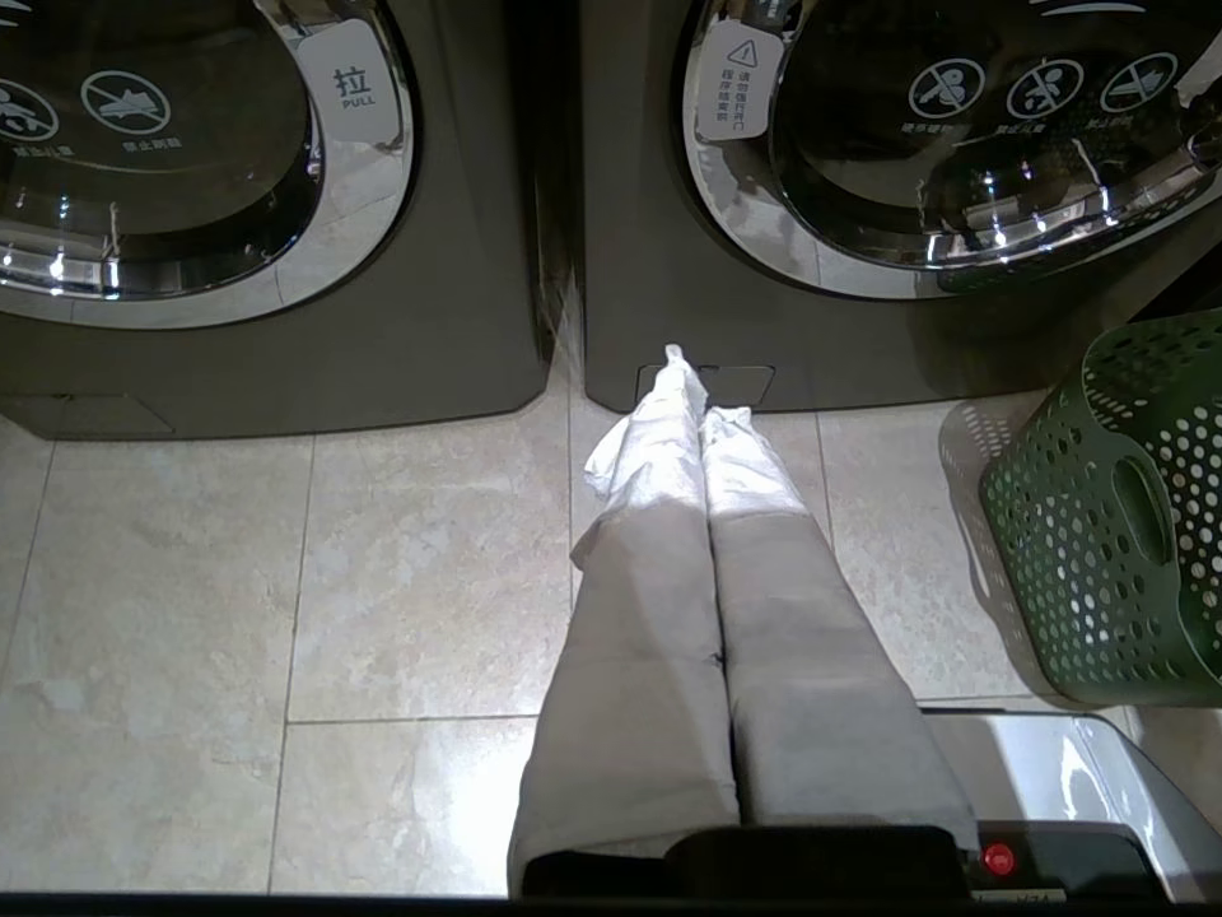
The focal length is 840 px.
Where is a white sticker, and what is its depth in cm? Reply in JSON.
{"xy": [741, 52], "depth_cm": 56.9}
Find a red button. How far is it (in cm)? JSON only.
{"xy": [996, 857], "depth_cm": 71.2}
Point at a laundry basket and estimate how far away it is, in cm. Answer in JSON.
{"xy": [1211, 492], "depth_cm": 99.5}
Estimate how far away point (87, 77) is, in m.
0.560
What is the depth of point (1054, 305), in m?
0.934
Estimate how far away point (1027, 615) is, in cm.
101.9
